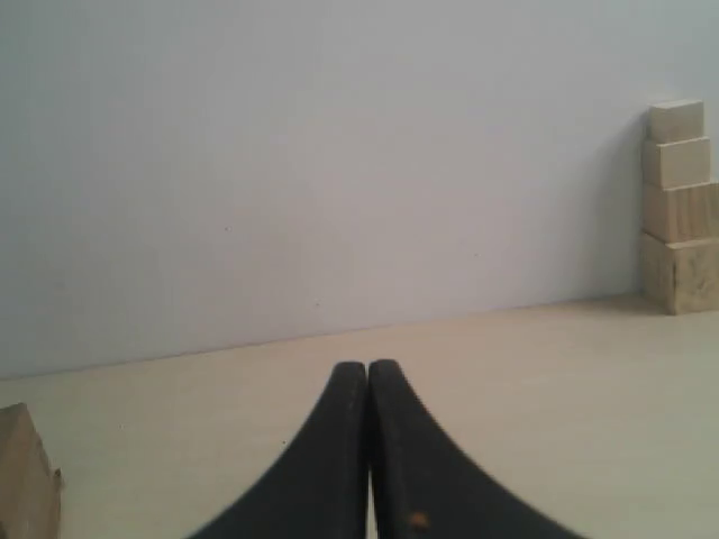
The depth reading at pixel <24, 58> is 60.9cm.
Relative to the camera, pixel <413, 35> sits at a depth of 59.7cm.
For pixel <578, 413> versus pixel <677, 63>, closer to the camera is pixel <578, 413>.
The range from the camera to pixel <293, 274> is 68.4cm.
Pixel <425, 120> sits 62.4cm from the camera.
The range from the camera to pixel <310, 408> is 55.6cm.
